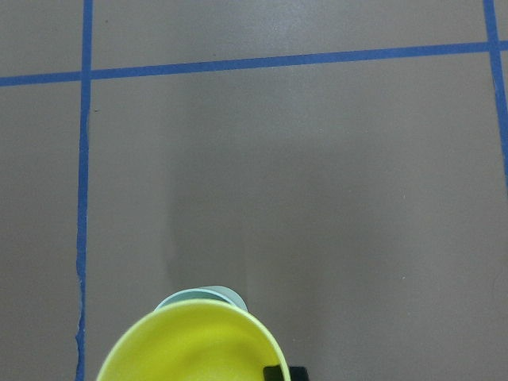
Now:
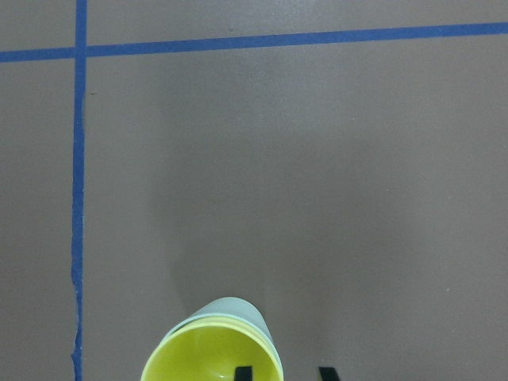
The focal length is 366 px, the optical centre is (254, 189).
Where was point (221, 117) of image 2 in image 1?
[206, 129]
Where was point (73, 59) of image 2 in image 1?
[79, 82]
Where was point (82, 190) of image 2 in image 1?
[86, 193]
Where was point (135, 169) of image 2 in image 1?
[132, 175]
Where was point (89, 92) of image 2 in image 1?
[93, 109]
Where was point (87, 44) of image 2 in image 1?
[92, 69]
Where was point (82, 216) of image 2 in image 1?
[86, 215]
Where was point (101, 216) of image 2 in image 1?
[102, 215]
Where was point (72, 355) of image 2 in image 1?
[76, 337]
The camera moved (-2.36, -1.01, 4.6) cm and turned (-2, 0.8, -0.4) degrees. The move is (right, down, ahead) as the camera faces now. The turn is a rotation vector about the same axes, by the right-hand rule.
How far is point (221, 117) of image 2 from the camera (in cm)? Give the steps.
In image 1: (206, 129)
Lens distortion: small
With the camera's turn undone = (206, 129) rotated by (2, -0.8, 0.4) degrees = (201, 115)
Parallax in x = 201 - 221 = -20 px
Pixels from centre = 201 - 254 = -53 px
Depth = (focal length * move right - pixels from centre * move ahead) / parallax = (366 * (-2.36) - (-53) * 4.6) / (-20) = (-863.76 - (-243.8)) / (-20) = -619.96 / (-20) = 31.0 cm
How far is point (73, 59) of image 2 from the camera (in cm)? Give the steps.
In image 1: (79, 82)
Lens distortion: small
With the camera's turn undone = (79, 82) rotated by (2, -0.8, 0.4) degrees = (72, 66)
Parallax in y = 66 - 59 = 7 px, too small to triangulate
Depth by eye ~ 32.1 cm
